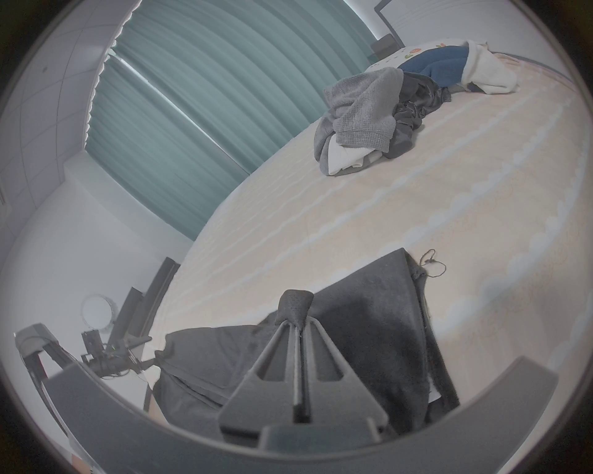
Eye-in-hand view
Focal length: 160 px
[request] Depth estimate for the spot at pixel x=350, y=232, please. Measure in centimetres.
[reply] The depth is 18.5 centimetres.
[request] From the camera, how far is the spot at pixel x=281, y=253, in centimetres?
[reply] The camera is 25.3 centimetres from the spot at pixel x=281, y=253.
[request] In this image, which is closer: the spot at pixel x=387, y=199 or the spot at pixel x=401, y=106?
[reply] It's the spot at pixel x=387, y=199.
